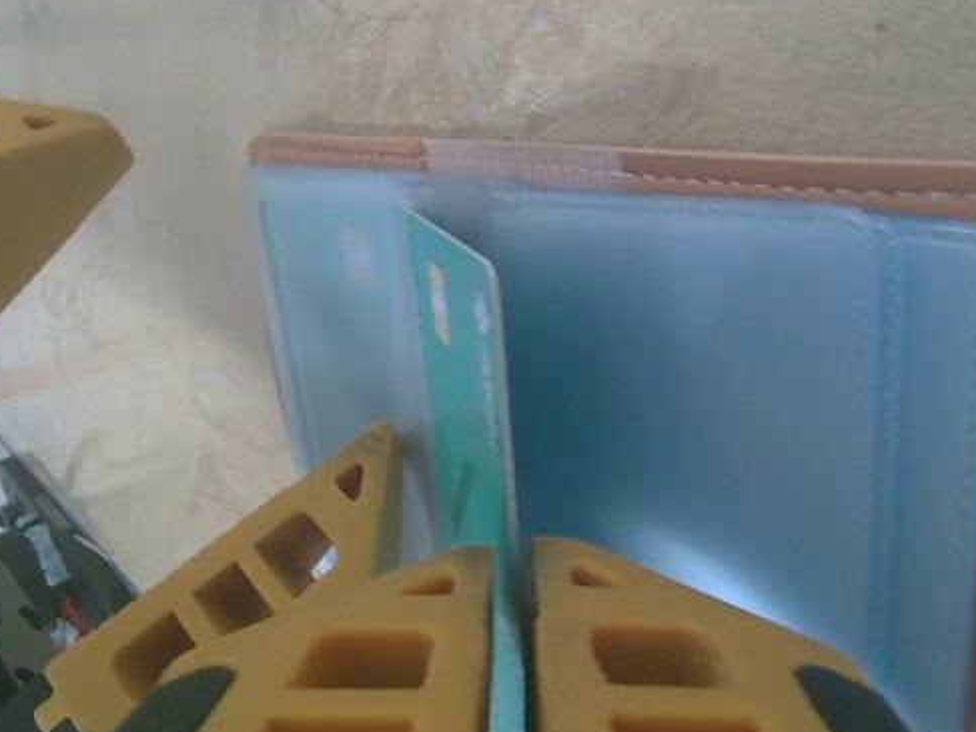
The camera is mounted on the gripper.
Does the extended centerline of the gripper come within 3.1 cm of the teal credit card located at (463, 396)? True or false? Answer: True
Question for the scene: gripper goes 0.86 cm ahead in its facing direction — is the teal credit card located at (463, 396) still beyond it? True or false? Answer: True
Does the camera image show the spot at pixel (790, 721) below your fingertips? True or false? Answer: True
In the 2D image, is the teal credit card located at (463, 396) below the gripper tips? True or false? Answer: False
